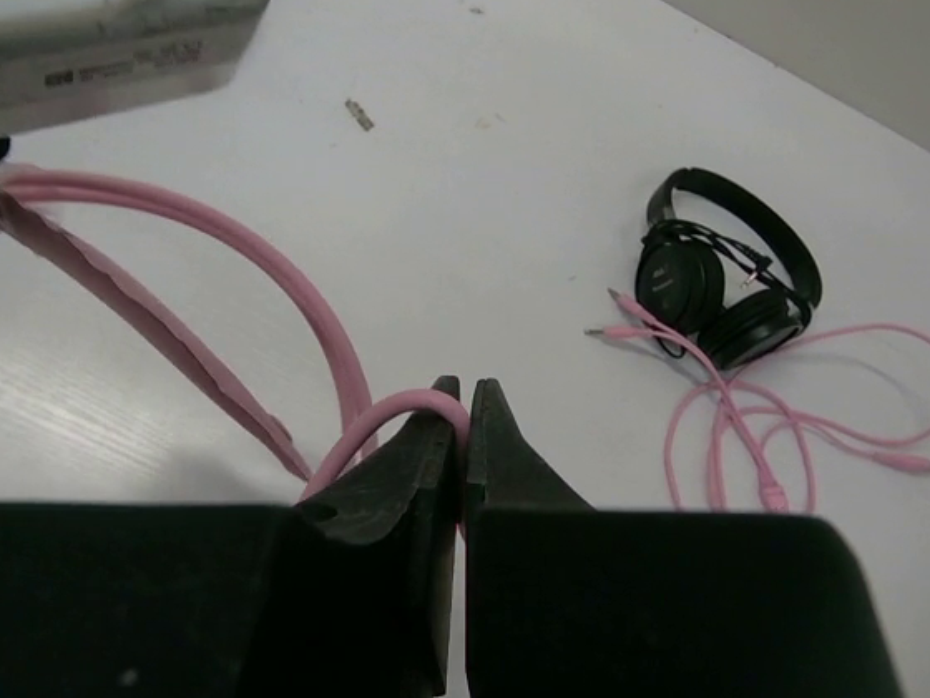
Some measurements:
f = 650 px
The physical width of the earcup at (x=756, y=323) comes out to four centimetres.
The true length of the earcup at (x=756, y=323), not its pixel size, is seven centimetres.
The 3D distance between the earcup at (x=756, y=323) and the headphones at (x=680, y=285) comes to six centimetres.
